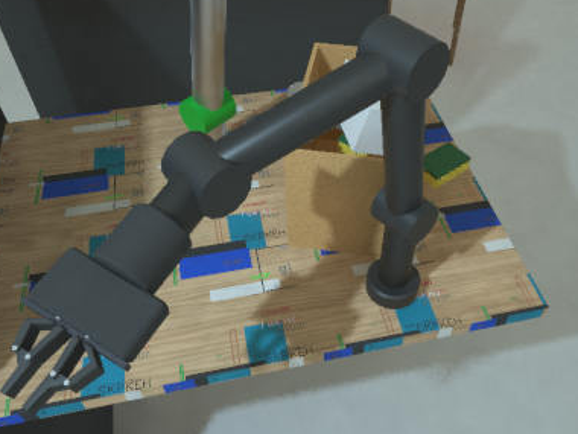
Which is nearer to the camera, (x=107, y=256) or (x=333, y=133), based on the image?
(x=107, y=256)

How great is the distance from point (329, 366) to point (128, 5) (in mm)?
1176

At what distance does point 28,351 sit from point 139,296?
4.28 inches

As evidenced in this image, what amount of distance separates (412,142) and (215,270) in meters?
0.46

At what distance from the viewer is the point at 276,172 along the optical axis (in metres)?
1.15

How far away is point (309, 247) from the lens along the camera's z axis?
1014 mm

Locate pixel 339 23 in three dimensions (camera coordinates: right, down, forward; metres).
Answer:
(0.136, -0.512, 1.537)

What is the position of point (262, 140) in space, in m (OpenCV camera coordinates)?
(-0.026, -0.077, 0.590)

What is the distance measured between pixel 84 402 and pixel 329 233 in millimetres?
449

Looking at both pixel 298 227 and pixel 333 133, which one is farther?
pixel 333 133

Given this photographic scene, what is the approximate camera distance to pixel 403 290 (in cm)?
90.7

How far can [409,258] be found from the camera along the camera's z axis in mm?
860

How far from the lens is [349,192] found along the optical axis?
89.7 cm

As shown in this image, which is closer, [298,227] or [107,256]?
[107,256]

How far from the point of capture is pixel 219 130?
107.7 cm

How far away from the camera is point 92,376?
0.52m

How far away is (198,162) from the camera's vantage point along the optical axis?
59.1 centimetres
